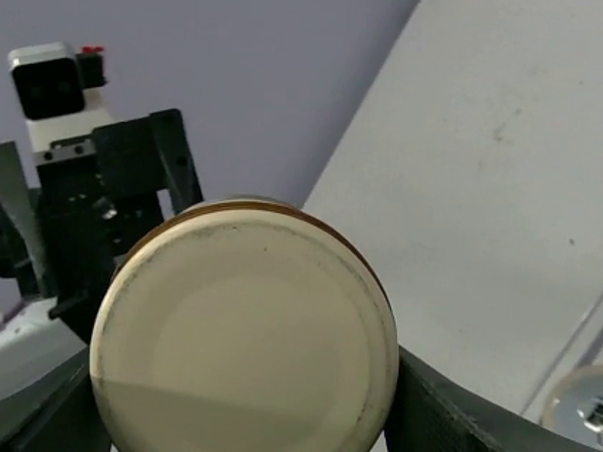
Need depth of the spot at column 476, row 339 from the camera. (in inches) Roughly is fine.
23 inches.
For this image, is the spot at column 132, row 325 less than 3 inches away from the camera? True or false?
False.
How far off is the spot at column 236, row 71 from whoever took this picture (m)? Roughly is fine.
0.88 metres.
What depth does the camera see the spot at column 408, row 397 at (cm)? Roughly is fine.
10 centimetres.
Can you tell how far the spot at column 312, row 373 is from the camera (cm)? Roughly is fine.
12 centimetres.
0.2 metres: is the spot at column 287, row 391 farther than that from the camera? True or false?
False.
